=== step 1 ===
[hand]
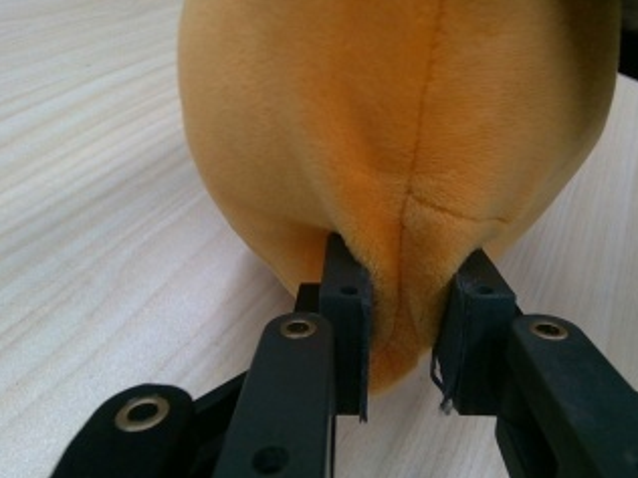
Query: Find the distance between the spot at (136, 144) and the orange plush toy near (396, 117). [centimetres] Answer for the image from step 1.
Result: 14.7 cm
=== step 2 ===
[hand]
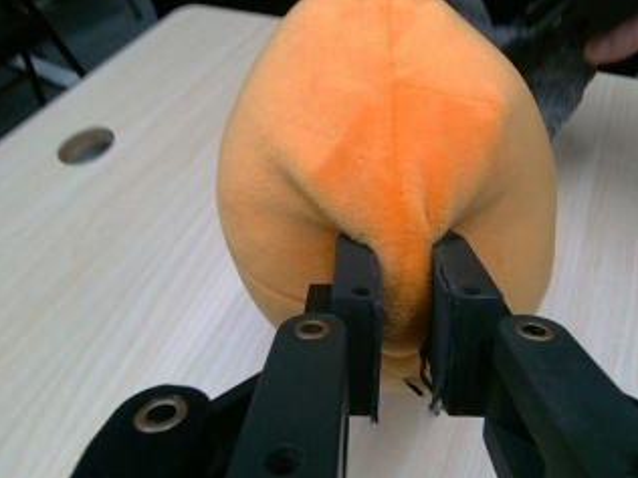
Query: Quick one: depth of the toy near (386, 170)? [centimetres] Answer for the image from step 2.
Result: 9.1 cm
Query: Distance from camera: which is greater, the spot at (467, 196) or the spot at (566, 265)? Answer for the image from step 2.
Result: the spot at (566, 265)
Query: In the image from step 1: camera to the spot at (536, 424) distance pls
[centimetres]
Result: 6.5 cm
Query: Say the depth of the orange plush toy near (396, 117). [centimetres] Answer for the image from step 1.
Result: 8.9 cm
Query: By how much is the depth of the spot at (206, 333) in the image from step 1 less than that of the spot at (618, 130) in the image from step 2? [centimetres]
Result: 18.9 cm
